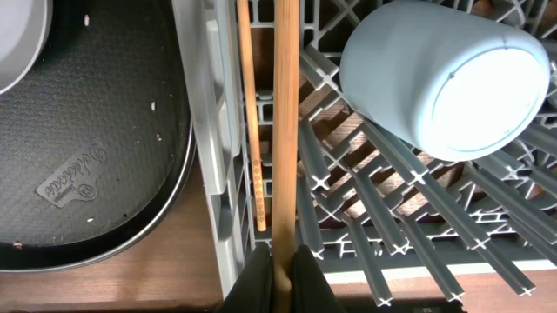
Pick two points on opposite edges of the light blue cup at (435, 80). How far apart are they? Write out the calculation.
Physical size ≈ 10.1 cm
Edges: (344, 51), (536, 112)
Size in the image = √((536 − 344)² + (112 − 51)²) = 201 px
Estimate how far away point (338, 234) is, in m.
0.28
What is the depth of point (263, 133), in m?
0.22
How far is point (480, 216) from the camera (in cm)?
27.2
